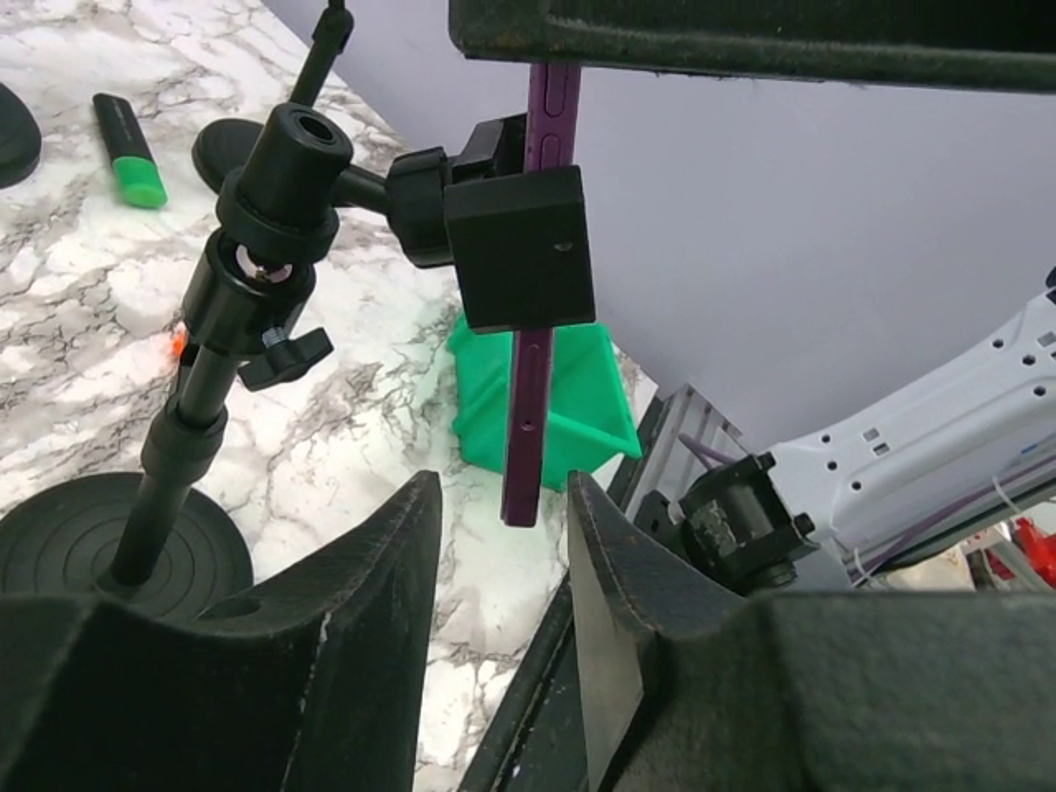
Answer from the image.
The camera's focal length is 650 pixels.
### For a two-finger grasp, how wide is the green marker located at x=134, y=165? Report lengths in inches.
Best guess: 1.1 in.

